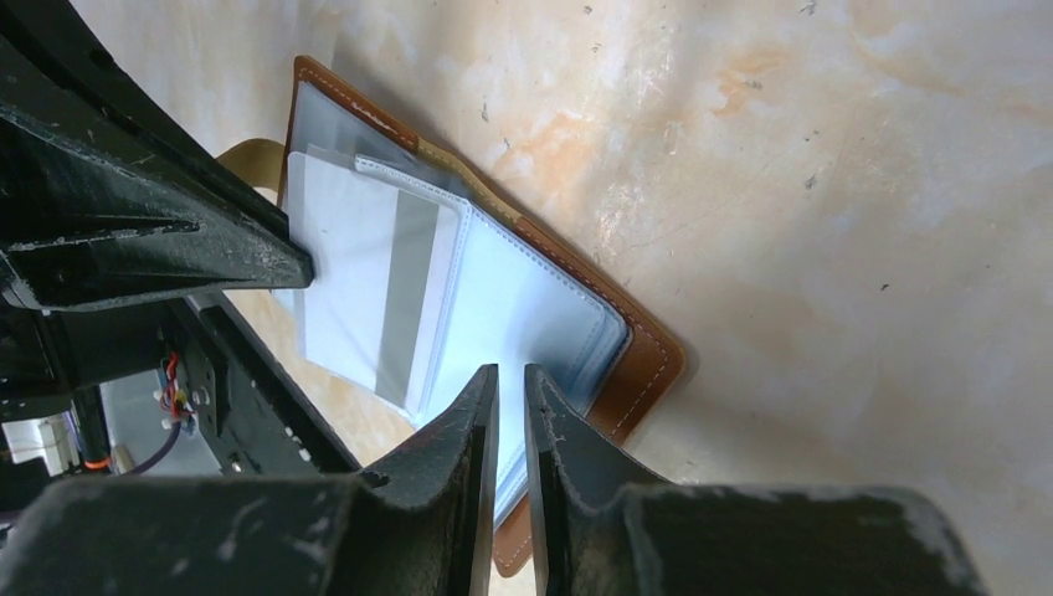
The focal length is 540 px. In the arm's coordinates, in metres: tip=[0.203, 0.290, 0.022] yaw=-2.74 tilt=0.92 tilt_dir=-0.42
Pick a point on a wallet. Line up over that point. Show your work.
Wallet: pixel (488, 257)
Going straight down, the gripper lands at: (520, 372)
Offset right in the image ≈ -0.012 m
Offset up in the image ≈ 0.031 m
Image right, in the arm's axes = (cos(yaw), sin(yaw)) = (cos(-2.74), sin(-2.74)) = (-0.920, -0.391)
Image up, in the arm's axes = (-sin(yaw), cos(yaw)) = (0.391, -0.920)
Move = offset right × image right + offset up × image up = -0.012 × (-0.920, -0.391) + 0.031 × (0.391, -0.920) = (0.023, -0.024) m
New position = tip + move = (0.203, 0.290) + (0.023, -0.024) = (0.226, 0.266) m
Distance to move = √(0.023² + (-0.024)²) = 0.033 m
Lined up to begin with (within 0.02 m)? 0.033 ≥ 0.02, so no
